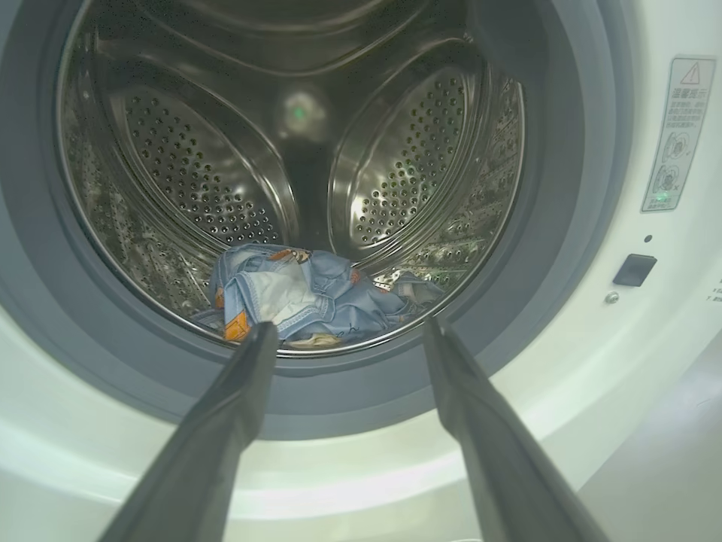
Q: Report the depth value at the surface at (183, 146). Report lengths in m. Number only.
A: 0.407
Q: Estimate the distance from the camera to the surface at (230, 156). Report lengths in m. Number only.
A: 0.433
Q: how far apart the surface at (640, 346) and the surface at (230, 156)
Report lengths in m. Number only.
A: 0.437
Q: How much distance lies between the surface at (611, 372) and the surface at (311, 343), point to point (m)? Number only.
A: 0.236
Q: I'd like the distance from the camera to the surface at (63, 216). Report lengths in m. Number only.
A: 0.202
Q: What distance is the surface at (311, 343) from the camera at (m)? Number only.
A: 0.333
